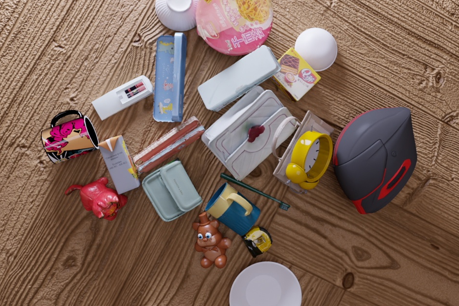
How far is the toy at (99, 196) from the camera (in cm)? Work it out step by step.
Edge pixels: (69, 185), (114, 219)
Real size ~ 12.6 cm
Size in the image = sqrt((114 - 69)**2 + (219 - 185)**2) = 56 px
Focal length ~ 450 px
Distance from the camera = focal length * real size / size in the image = 450 * 12.6 / 56 = 101.2 cm
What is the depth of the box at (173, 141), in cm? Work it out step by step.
Edge pixels: (136, 168), (201, 124)
Real size ~ 18.6 cm
Size in the image = sqrt((201 - 136)**2 + (168 - 124)**2) = 78 px
Distance from the camera = focal length * real size / size in the image = 450 * 18.6 / 78 = 107.3 cm
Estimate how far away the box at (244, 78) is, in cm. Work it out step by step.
Edge pixels: (203, 102), (274, 56)
Real size ~ 19.9 cm
Size in the image = sqrt((274 - 203)**2 + (102 - 56)**2) = 85 px
Distance from the camera = focal length * real size / size in the image = 450 * 19.9 / 85 = 105.4 cm
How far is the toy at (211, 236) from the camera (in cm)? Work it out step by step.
Edge pixels: (204, 211), (209, 267)
Real size ~ 13.1 cm
Size in the image = sqrt((209 - 204)**2 + (267 - 211)**2) = 56 px
Distance from the camera = focal length * real size / size in the image = 450 * 13.1 / 56 = 105.3 cm
